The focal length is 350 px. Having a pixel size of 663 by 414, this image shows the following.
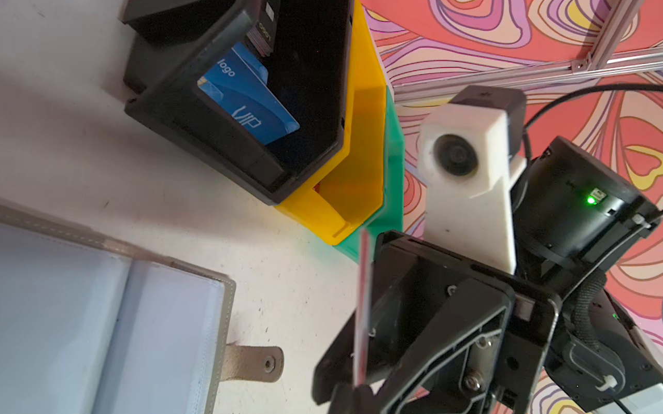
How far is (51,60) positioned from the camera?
0.494 ft

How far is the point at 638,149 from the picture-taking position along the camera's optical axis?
68.0cm

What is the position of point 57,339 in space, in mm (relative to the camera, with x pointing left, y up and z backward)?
(111, -50, -147)

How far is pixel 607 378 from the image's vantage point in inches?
9.03

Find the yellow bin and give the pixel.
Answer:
[355, 162]

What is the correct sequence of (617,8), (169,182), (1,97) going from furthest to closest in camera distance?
1. (617,8)
2. (169,182)
3. (1,97)

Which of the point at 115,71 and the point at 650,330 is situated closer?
the point at 115,71

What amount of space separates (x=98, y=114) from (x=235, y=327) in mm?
155

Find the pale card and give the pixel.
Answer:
(361, 312)

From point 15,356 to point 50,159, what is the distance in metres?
0.071

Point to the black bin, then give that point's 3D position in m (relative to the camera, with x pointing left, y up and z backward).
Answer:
(184, 118), at (0.069, 0.039, -0.169)

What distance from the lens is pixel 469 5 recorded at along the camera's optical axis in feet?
2.126

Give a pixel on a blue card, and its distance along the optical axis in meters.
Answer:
(248, 102), 0.210 meters

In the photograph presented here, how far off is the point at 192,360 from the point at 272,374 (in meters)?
0.056

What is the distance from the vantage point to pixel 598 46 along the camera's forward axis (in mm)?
688

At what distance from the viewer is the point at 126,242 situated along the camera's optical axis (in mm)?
179

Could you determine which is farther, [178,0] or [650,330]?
[650,330]

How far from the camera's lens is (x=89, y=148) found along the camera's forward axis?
0.537ft

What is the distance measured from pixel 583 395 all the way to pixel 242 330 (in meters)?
0.262

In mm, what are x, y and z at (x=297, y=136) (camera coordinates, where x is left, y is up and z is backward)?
(23, 48, -253)

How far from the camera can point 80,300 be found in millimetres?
156
